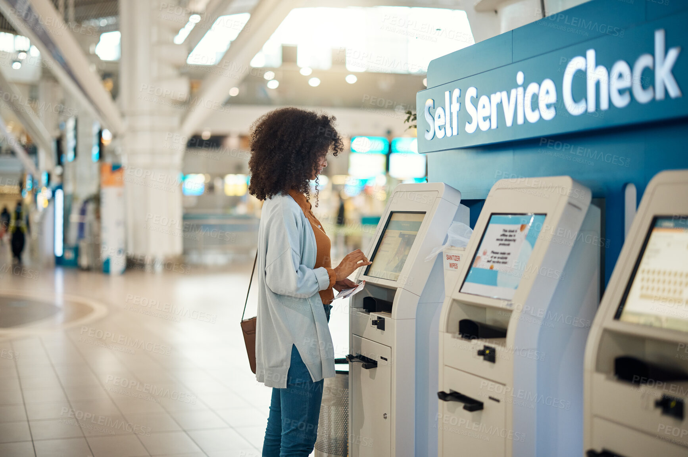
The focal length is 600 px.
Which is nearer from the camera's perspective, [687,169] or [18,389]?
[687,169]

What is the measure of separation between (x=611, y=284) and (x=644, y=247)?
0.13 meters

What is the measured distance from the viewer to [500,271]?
2.05 meters

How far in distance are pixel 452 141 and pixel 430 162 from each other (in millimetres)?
484

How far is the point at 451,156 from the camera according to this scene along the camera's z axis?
3.11 m

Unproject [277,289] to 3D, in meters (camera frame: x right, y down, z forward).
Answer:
(-0.24, 0.22, 2.19)

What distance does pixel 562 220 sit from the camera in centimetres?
190

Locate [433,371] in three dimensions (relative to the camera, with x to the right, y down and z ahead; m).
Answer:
(0.37, 0.59, 2.49)

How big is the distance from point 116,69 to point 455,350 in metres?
17.0

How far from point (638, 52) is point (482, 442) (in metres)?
1.33

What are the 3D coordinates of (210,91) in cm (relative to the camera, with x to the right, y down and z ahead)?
(-236, -244, 1066)

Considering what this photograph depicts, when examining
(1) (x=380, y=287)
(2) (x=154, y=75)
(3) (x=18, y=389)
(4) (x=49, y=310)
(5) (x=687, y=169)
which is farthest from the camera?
(2) (x=154, y=75)

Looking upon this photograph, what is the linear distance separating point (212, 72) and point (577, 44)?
9.42 metres

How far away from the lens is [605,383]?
1.62 meters

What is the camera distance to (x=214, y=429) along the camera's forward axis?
3.63 meters

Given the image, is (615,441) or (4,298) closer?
(615,441)

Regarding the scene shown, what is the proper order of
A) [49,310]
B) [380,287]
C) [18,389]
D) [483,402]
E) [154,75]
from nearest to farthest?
[483,402] < [380,287] < [18,389] < [49,310] < [154,75]

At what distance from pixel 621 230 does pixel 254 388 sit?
314cm

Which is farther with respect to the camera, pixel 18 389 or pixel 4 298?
pixel 4 298

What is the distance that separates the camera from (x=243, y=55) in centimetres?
980

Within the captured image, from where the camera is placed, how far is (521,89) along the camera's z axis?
232 cm

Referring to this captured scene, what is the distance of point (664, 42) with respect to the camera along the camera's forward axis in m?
1.72

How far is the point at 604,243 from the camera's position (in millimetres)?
2076
